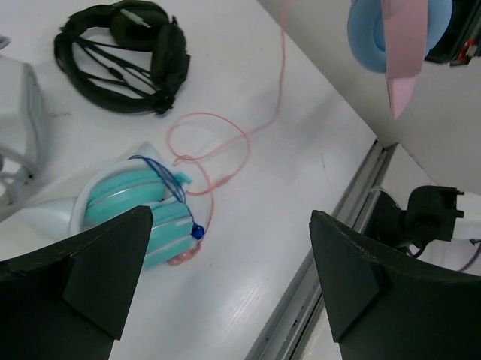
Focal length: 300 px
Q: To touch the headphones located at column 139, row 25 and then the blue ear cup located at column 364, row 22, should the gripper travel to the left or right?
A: right
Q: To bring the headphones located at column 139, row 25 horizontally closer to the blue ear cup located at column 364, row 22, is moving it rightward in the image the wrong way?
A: no
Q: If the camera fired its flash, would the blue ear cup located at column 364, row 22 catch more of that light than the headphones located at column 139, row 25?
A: yes
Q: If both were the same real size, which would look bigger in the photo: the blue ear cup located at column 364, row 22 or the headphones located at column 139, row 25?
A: the blue ear cup
